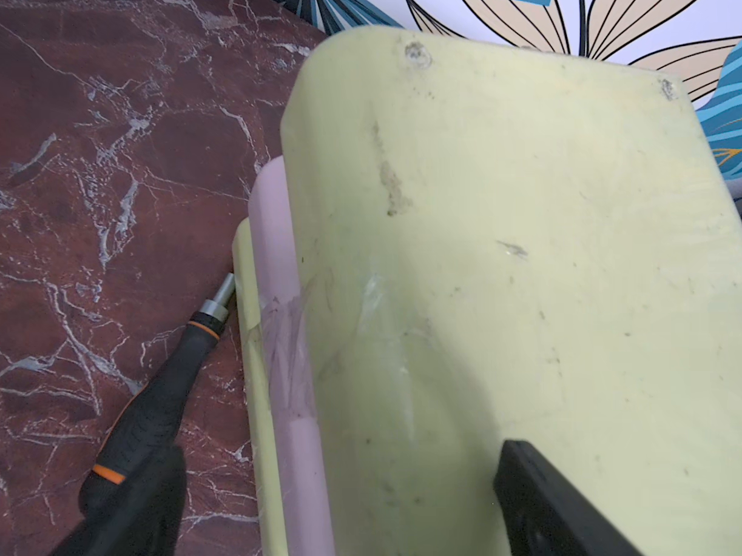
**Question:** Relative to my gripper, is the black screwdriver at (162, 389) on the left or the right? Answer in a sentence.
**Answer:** To reach the black screwdriver at (162, 389), the hand has to go left.

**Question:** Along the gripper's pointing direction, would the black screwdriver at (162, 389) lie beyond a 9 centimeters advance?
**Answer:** yes

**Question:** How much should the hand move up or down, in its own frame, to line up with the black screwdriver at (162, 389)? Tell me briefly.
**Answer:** Move 11.2 centimeters down.

